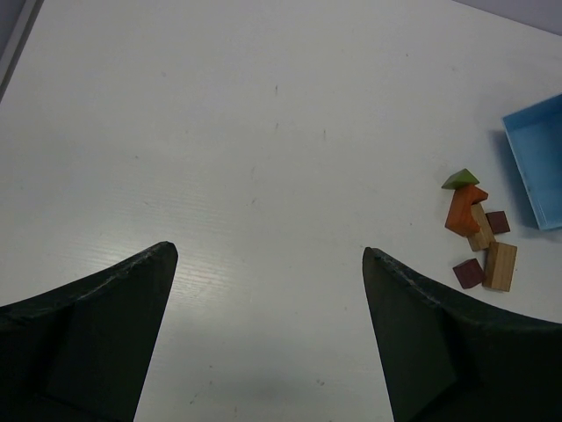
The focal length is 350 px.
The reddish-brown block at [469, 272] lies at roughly 0.432 m from the camera.
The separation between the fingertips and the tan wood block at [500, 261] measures 0.404 m.
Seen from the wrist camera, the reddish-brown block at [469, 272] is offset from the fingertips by 0.242 m to the right.
